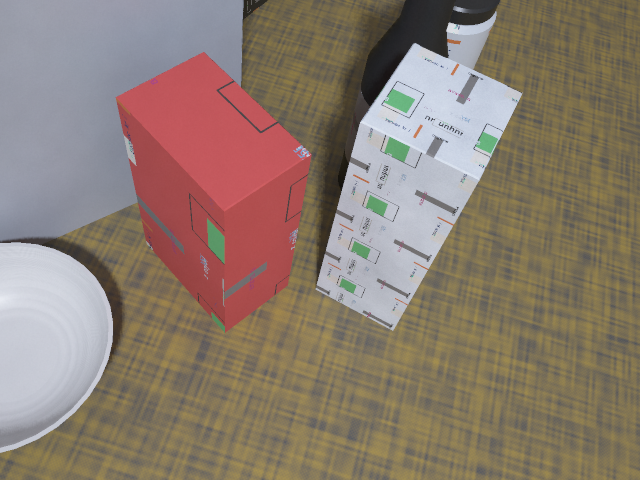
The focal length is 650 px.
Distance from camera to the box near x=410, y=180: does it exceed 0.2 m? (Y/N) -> Y
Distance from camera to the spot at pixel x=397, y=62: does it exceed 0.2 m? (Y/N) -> Y
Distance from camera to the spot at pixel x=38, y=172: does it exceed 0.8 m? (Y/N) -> N
